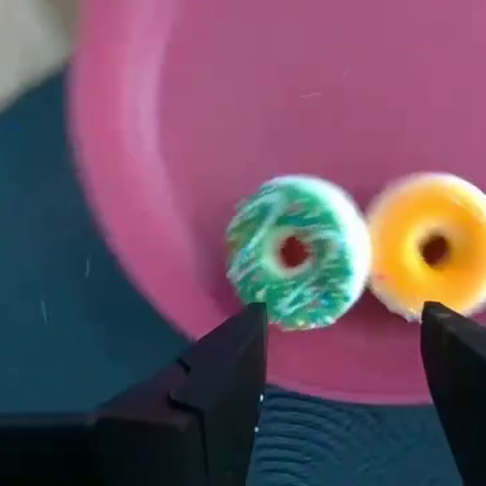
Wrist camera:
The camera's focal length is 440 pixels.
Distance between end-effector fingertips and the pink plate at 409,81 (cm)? 9.7 cm.
